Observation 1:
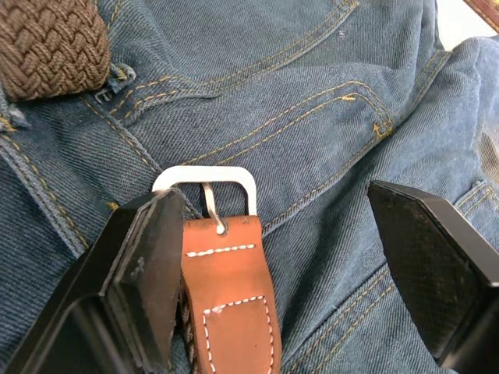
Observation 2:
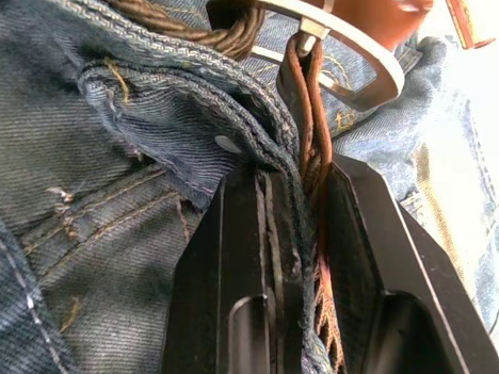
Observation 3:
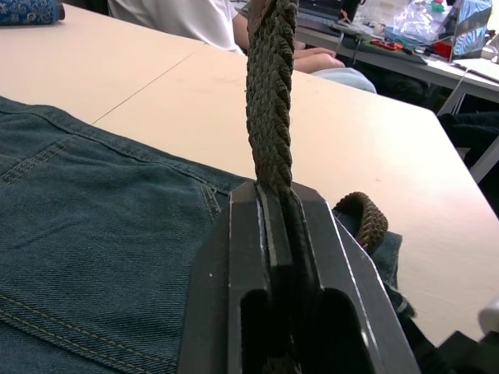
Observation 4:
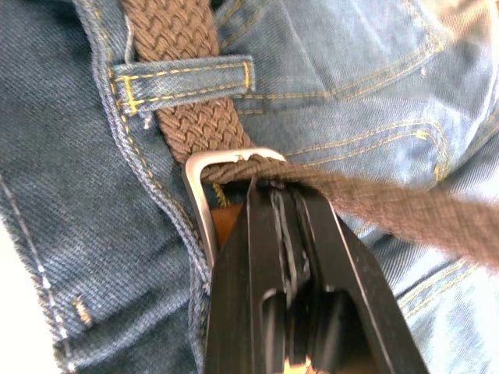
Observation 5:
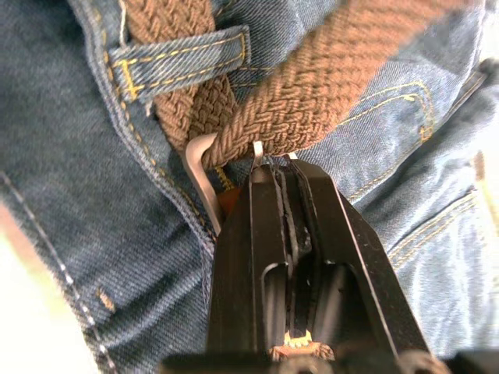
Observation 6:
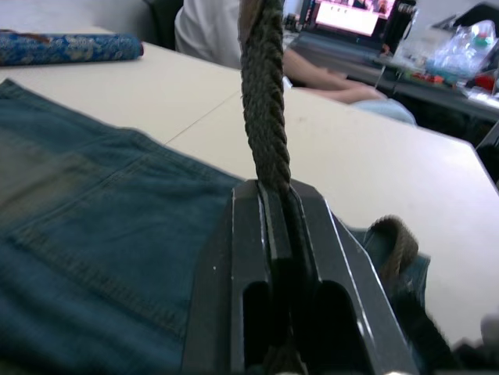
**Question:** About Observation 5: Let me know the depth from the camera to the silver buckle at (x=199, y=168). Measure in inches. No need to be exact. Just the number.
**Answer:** 4

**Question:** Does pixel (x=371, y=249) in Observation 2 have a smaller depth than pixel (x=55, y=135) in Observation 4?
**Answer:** yes

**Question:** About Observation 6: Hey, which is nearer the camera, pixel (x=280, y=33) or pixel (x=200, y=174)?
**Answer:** pixel (x=280, y=33)

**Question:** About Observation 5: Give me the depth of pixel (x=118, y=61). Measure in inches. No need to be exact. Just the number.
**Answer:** 3

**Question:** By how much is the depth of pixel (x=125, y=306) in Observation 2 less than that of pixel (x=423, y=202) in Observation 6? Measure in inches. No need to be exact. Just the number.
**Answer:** 11

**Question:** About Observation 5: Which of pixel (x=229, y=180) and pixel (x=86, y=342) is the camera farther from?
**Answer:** pixel (x=229, y=180)

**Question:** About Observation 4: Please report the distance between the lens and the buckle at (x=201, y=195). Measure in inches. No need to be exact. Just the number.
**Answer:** 4

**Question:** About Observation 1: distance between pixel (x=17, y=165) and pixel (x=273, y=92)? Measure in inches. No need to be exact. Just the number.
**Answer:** 4

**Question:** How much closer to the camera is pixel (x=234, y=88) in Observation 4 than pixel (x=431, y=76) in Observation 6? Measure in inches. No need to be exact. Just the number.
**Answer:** 46

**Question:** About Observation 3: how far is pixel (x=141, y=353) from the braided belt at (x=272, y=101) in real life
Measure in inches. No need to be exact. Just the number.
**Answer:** 5

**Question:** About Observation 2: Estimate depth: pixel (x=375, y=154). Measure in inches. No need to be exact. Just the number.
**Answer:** 9

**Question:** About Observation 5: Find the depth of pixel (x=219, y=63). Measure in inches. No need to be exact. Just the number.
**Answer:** 4

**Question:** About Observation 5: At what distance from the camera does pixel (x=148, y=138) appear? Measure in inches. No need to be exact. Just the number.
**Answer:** 4

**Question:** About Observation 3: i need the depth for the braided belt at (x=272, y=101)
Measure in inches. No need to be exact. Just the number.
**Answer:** 3

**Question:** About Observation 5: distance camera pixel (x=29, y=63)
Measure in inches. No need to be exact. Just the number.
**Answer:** 3

